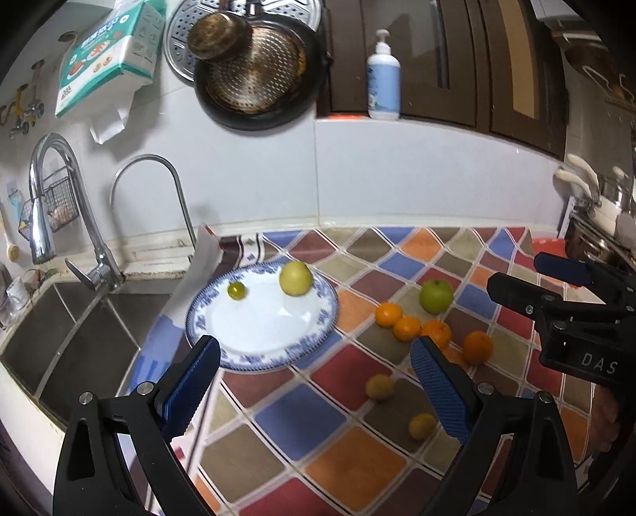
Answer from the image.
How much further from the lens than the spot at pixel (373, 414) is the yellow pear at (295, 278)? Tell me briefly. Close to 13.6 cm.
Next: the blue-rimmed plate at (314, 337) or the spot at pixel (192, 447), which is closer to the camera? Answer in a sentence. The spot at pixel (192, 447) is closer.
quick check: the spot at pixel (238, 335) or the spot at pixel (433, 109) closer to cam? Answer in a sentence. The spot at pixel (238, 335) is in front.
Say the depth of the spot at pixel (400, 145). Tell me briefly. Roughly 38.5 cm from the viewpoint.
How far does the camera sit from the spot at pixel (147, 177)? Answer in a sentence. That's 40.5 cm.
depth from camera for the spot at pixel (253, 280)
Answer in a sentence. That's 39.6 cm.
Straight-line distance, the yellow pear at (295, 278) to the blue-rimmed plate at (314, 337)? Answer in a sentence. I get 9.4 cm.
